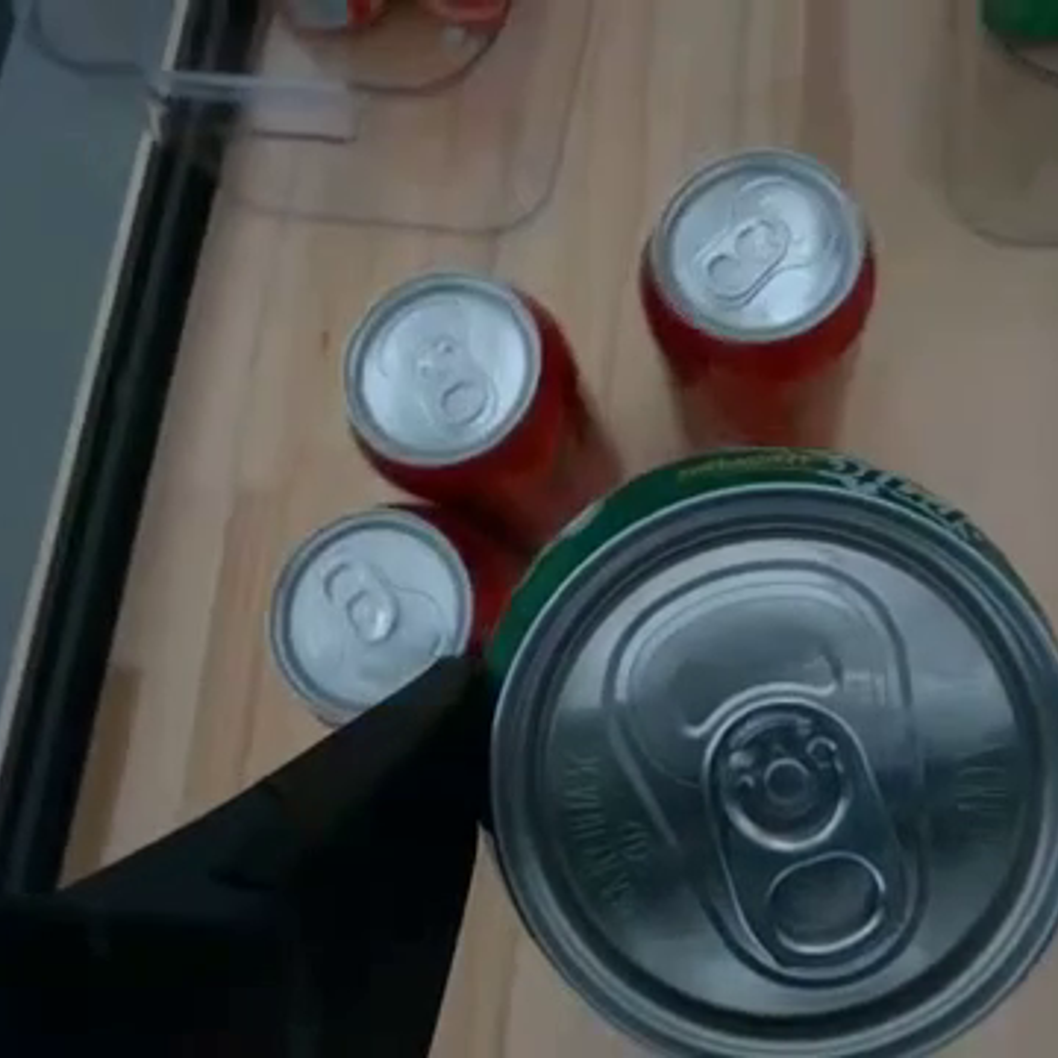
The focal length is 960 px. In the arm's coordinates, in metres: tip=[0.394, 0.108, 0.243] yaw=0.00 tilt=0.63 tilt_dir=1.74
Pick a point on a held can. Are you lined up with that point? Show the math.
Held can: pixel (786, 771)
Where the gripper would land if lowered vertically: (747, 704)
Gap right in the image: about 0.004 m
Gap up in the image: about -0.008 m
Image right, in the arm's axes = (cos(yaw), sin(yaw)) = (cos(0.00), sin(0.00)) = (1.000, 0.000)
Image up, in the arm's axes = (-sin(yaw), cos(yaw)) = (0.000, 1.000)
Move = gap right * image right + gap up * image up = 0.004 * (1.000, 0.000) + (-0.008) * (0.000, 1.000) = (0.004, -0.008) m
New position = tip + move = (0.394, 0.108) + (0.004, -0.008) = (0.398, 0.100) m
Length of the move = sqrt(0.004^2 + (-0.008)^2) = 0.009 m
Lined up (within 0.02 m)? 0.009 < 0.02, so yes
